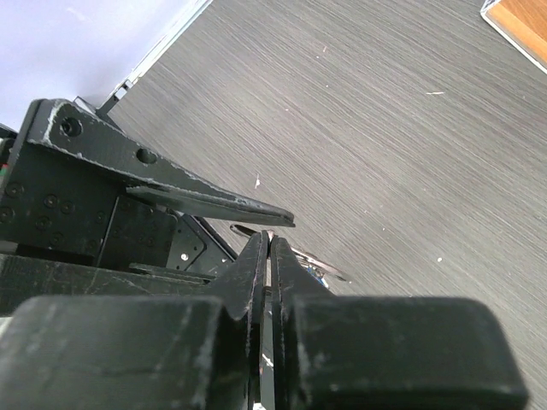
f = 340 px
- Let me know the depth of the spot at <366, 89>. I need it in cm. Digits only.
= 50.9
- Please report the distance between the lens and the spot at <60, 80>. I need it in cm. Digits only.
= 60.0
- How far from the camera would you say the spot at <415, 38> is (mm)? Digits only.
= 507
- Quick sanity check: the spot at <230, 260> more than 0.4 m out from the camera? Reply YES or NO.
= YES
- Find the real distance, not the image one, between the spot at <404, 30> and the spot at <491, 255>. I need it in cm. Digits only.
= 35.6
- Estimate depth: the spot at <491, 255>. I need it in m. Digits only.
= 0.422
